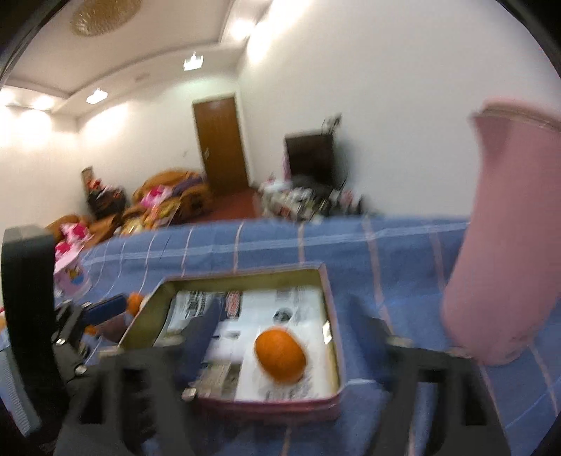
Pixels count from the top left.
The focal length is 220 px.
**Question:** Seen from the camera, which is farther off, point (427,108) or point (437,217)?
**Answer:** Point (427,108) is the more distant one.

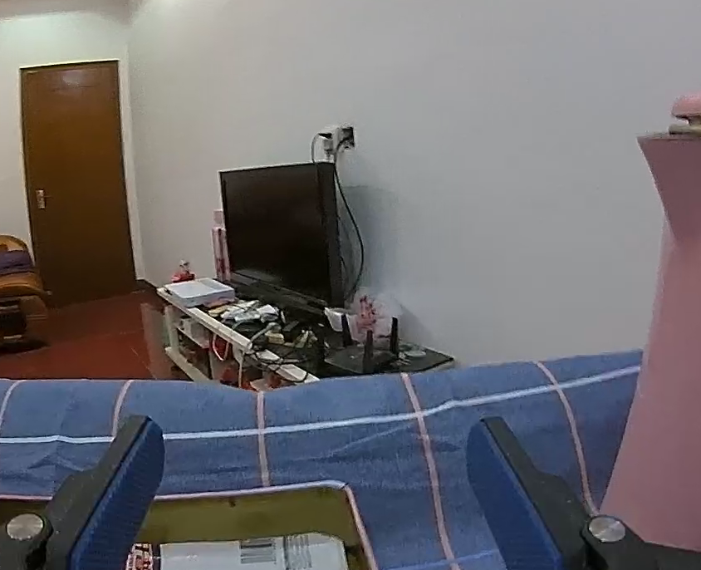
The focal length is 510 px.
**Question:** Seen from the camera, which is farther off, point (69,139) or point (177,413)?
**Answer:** Point (69,139) is the more distant one.

